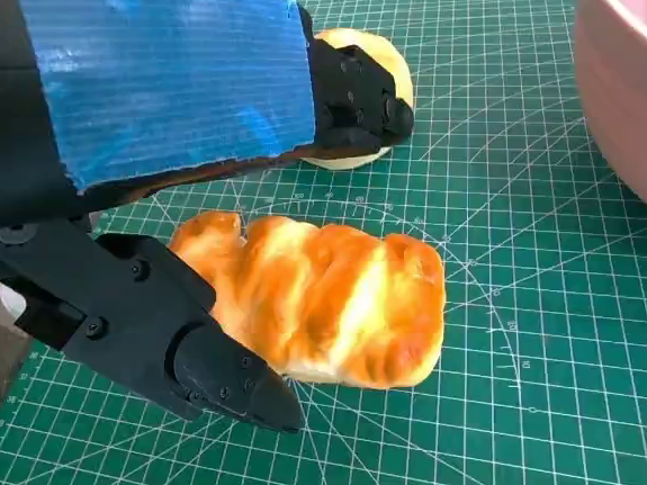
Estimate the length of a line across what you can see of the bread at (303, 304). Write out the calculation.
Actual size: about 5.5 cm
Edges: (294, 377), (314, 227)
Size in pixels = sqrt((314 - 294)^2 + (377 - 227)^2) = 151 px
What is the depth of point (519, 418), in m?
0.157
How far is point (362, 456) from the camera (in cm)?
15.9
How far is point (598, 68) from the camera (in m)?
0.147
